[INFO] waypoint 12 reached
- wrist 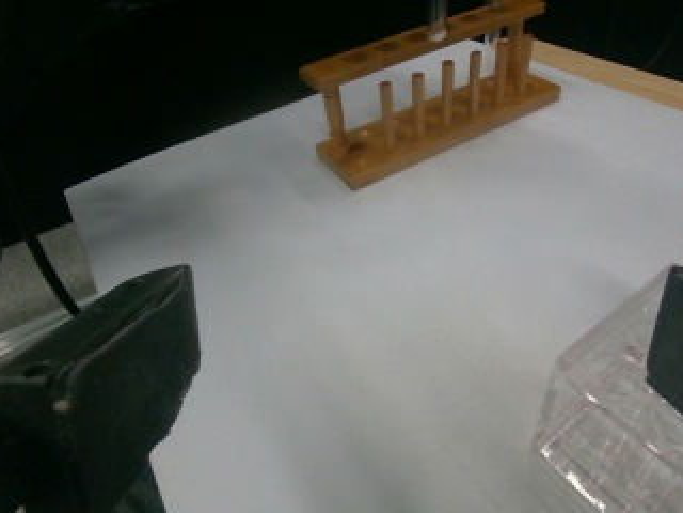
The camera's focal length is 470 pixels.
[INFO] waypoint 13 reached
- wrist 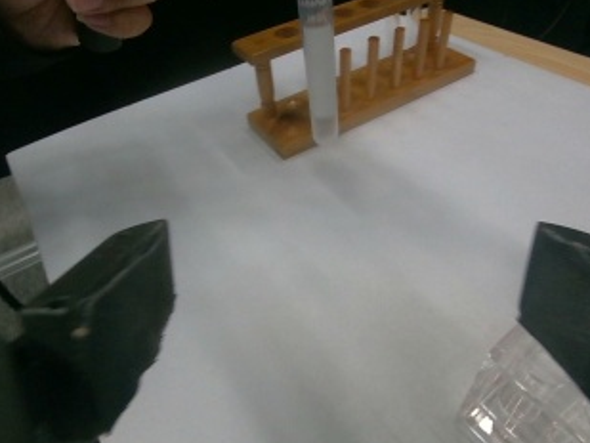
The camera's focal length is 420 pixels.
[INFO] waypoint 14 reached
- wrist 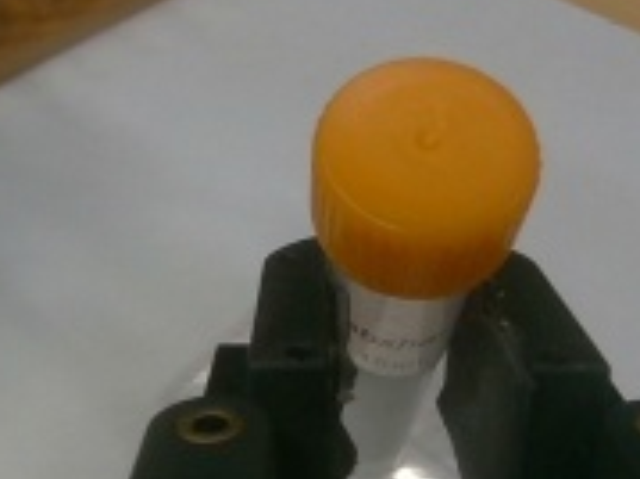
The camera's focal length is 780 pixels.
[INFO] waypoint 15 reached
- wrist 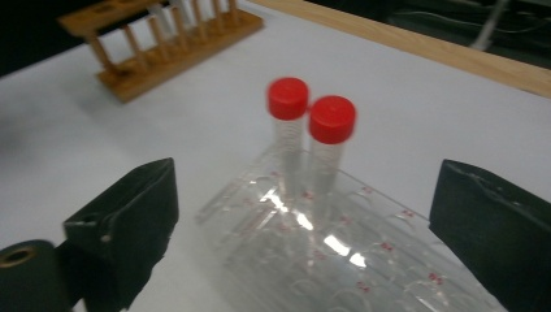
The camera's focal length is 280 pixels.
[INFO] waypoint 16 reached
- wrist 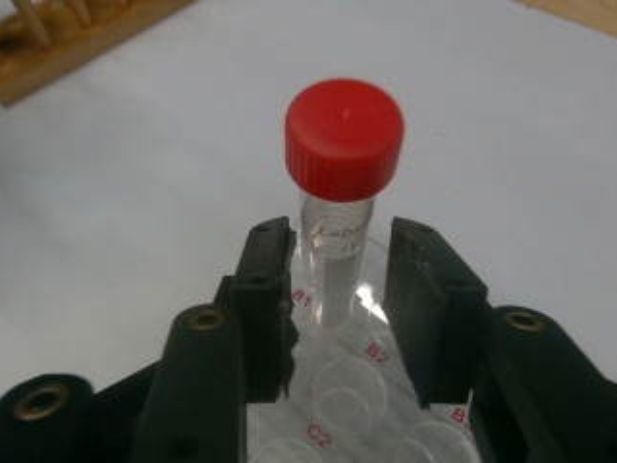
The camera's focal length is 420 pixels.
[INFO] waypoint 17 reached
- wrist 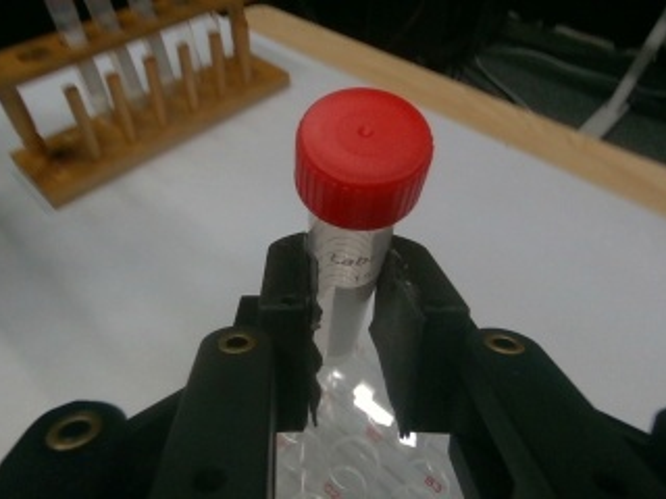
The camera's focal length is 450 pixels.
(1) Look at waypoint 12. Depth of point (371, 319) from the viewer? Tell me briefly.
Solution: Somewhere near 11.2 inches.
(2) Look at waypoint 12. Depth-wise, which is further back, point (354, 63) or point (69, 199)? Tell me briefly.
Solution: Point (69, 199), it's more distant.
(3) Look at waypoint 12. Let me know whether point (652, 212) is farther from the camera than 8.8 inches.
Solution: Yes
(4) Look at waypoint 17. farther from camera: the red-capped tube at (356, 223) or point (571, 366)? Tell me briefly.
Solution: Point (571, 366) is more distant.
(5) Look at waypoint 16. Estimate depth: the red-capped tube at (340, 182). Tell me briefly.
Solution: Somewhere near 2.8 inches.
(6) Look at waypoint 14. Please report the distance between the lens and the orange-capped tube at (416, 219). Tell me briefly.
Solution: That's 2.8 inches.
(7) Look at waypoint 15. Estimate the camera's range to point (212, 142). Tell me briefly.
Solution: 11.4 inches, roughly.
